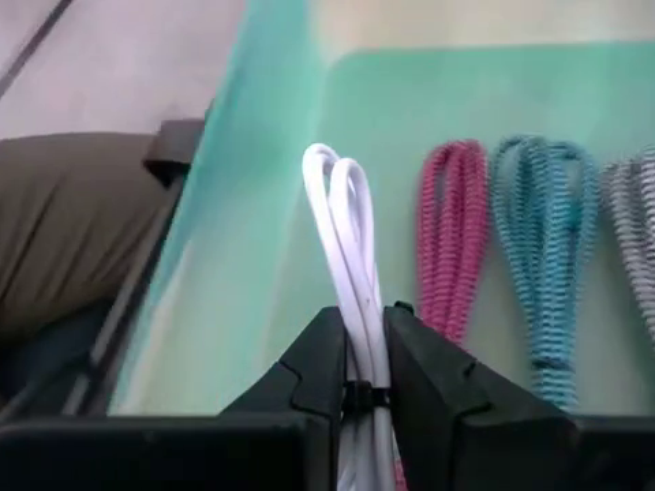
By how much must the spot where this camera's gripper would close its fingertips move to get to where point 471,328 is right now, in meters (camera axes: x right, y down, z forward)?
(0.040, 0.008, 0.038)

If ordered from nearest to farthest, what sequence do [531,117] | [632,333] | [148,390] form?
[632,333]
[148,390]
[531,117]

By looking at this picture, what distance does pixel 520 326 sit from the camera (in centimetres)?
14.4

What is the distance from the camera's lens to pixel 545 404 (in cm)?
6.2

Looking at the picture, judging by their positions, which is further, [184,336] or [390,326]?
[184,336]

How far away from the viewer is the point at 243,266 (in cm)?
17.5

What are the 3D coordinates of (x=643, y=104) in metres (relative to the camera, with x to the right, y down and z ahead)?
(0.121, -0.054, 0.171)

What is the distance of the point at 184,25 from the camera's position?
4.993 ft

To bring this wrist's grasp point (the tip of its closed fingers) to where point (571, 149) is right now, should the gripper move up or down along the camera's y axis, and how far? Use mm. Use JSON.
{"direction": "up", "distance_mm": 54}

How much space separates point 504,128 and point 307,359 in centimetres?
14.4

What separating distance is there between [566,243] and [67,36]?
197.1 centimetres

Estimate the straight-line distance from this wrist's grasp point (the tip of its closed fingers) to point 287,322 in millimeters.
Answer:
59

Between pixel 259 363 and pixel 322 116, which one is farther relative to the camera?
pixel 322 116

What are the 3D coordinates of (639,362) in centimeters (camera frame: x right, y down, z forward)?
(9.3, 3.5, 13.3)

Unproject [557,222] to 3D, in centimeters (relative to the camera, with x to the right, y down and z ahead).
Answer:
(7.6, -0.7, 14.7)

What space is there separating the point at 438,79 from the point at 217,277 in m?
0.129

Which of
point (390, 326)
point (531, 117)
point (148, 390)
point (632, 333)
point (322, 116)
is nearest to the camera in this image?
point (390, 326)

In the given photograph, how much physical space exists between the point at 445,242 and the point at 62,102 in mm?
1664

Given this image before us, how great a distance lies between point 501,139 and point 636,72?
2.37 inches

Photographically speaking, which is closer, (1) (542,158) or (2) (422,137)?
(1) (542,158)

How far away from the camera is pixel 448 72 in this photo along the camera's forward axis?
0.197 metres

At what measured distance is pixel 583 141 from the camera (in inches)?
6.65

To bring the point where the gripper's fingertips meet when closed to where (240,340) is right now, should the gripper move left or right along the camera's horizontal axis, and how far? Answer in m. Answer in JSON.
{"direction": "left", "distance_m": 0.040}

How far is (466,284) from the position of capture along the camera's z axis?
0.148 meters

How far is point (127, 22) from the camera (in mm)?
1590

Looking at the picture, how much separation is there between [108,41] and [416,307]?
1799 mm

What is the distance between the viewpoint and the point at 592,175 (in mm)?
155
